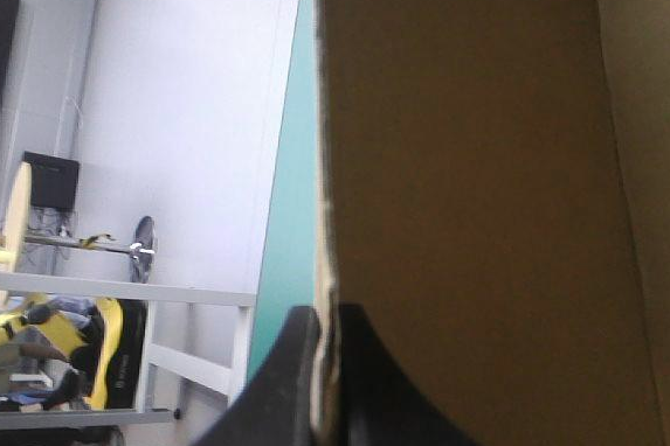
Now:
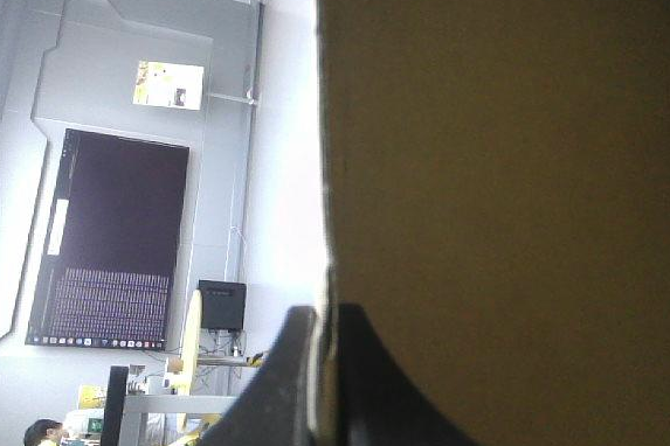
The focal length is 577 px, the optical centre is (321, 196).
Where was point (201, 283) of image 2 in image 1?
[27, 155]
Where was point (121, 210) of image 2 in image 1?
out of view
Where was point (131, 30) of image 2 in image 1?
out of view
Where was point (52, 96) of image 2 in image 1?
out of view
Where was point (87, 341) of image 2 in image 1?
out of view
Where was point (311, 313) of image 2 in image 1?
on the gripper
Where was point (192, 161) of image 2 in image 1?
[23, 13]
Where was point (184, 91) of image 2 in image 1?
out of view
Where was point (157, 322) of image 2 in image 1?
out of view
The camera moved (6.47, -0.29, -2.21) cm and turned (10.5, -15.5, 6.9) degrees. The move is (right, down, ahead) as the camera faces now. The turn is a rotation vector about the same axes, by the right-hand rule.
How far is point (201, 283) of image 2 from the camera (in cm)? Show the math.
In image 1: (27, 155)
Lens distortion: small
Without the rotation = (27, 155) rotated by (-10.5, 15.5, -6.9) degrees = (206, 284)
Shift in x = 206 - 201 = 5 px, too small to triangulate
Depth by eye ~ 468.4 cm
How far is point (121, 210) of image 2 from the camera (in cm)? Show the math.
In image 1: out of view, so can't triangulate
Depth by eye ~ 457.3 cm
